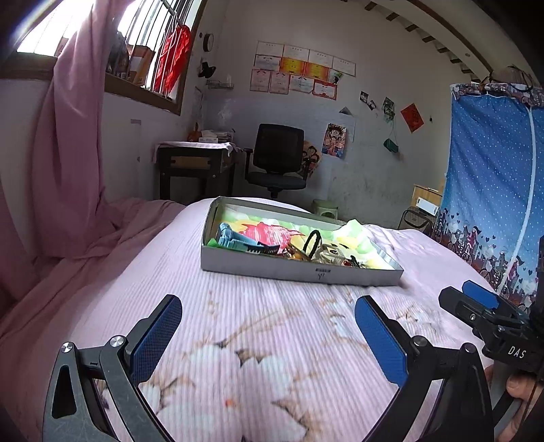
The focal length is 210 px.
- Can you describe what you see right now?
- I see a grey-rimmed tray holding several items on a white patterned cloth between my black gripper fingers, with a black office chair, a dark table and a wall with papers and small items hung on it behind.
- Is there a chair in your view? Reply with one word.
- Yes
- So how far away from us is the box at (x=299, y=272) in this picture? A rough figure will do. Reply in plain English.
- It's roughly 278 mm from the lens.
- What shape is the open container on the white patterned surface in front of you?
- It is rectangular.
